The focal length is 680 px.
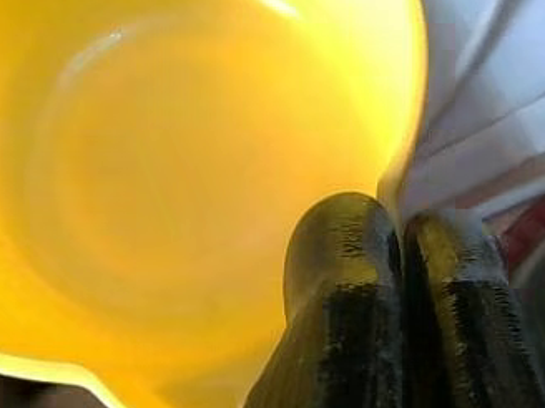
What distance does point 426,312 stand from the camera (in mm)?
72

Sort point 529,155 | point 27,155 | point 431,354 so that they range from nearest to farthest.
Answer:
point 431,354
point 27,155
point 529,155

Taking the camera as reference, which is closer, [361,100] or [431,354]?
[431,354]

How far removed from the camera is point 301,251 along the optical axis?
0.296ft

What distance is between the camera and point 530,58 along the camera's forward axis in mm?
437

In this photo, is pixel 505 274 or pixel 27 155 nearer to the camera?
pixel 505 274

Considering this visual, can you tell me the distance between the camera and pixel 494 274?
2.93 inches

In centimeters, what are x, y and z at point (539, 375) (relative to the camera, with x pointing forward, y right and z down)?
(6.0, 2.5, 1.6)

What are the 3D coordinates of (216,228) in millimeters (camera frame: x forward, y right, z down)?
(161, -13, 6)

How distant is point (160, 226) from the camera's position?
6.47 inches

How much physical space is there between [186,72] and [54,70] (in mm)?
34

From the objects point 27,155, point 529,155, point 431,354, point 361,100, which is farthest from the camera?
point 529,155

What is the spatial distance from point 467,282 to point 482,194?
41.1 centimetres

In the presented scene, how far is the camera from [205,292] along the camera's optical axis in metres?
0.155

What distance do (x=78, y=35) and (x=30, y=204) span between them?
1.78 inches

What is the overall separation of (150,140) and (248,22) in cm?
3.8

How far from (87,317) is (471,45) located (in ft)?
1.178

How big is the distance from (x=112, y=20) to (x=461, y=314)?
138 mm

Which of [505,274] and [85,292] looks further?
[85,292]

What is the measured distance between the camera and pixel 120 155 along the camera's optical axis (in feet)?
0.564

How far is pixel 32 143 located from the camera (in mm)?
172

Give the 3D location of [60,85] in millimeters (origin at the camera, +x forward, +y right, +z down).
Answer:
(177, -53, -30)

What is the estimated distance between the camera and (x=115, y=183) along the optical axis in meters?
0.170
